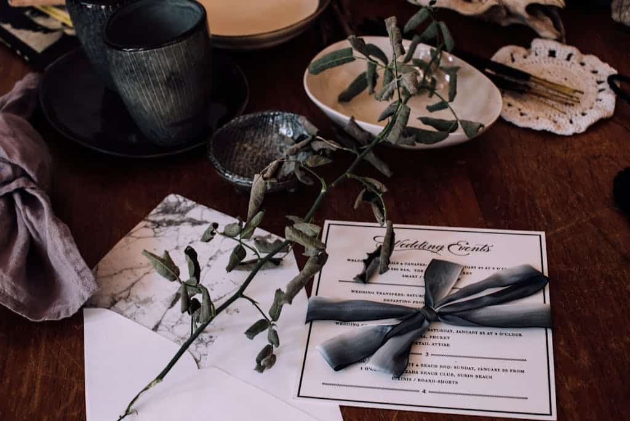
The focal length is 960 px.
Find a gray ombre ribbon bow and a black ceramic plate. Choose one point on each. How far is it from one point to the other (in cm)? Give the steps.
Gray ombre ribbon bow: at (435, 310), depth ≈ 57.2 cm
Black ceramic plate: at (109, 113), depth ≈ 69.9 cm
Gap in the image plane ≈ 25.6 cm
Depth gap = 69.9 − 57.2 = 12.7 cm
Total distance = √(gap in the image plane² + depth gap²) = √(25.6² + 12.7²) = 28.6 cm
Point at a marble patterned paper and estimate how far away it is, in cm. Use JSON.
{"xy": [161, 293], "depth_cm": 59.5}
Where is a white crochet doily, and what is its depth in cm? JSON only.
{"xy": [562, 74], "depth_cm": 71.9}
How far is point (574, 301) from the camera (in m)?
0.58
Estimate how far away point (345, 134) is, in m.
0.65
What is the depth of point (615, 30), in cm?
76.6
